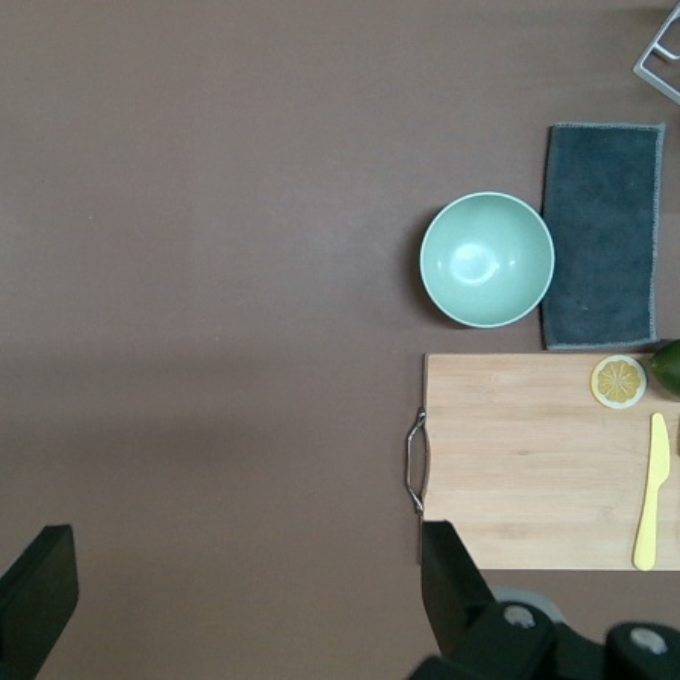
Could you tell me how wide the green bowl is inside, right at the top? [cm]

12

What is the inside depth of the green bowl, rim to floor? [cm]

3

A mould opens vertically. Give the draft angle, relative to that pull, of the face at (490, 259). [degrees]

80

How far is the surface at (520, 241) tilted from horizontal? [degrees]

39

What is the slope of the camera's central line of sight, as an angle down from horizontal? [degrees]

83

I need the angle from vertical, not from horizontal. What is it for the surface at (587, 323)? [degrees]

89

